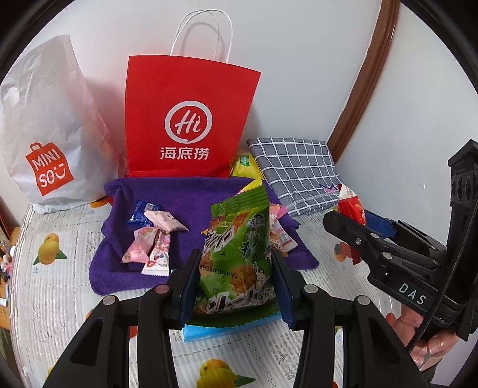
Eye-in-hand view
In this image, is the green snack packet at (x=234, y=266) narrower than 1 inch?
no

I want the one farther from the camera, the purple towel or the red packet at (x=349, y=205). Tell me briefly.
The farther one is the purple towel.

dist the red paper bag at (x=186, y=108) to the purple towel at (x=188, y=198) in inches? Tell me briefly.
Around 7.0 inches, point to point.

